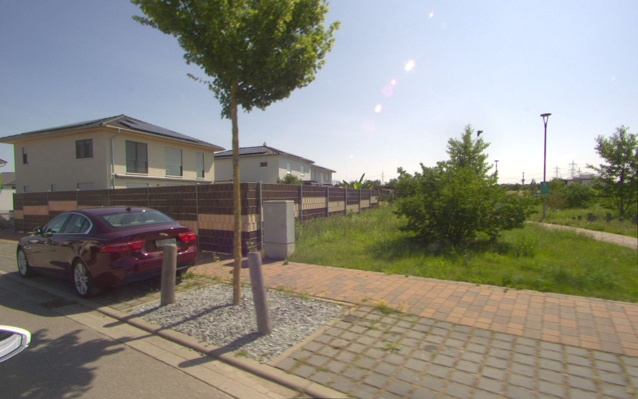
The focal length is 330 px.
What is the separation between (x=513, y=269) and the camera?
5.59m

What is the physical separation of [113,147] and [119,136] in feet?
3.04

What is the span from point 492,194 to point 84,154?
79.3 feet

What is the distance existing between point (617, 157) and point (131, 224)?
75.8ft

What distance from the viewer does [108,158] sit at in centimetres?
2071

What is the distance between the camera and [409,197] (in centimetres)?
826

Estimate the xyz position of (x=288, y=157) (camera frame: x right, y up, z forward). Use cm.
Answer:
(-353, 531, 3761)

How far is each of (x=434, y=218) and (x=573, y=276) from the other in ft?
13.9

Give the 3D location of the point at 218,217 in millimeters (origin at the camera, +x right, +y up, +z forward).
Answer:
(-2763, -323, 8924)

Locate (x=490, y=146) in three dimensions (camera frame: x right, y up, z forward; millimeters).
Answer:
(8189, 2732, 15586)

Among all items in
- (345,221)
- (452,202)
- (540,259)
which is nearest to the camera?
(540,259)

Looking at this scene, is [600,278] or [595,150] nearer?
[600,278]

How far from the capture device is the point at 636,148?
58.2ft

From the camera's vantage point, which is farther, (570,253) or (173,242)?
(570,253)

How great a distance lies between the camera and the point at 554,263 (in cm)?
546

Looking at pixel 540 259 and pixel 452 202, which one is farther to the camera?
pixel 452 202

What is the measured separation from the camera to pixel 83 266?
17.6ft

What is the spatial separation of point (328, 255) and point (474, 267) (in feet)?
10.6

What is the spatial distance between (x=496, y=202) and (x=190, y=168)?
2478 cm

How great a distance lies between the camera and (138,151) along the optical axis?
2267 cm

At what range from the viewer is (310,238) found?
407 inches

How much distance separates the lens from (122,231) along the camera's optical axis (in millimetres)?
5269

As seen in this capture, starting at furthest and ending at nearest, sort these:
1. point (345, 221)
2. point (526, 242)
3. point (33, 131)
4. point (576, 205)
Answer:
point (576, 205), point (33, 131), point (345, 221), point (526, 242)
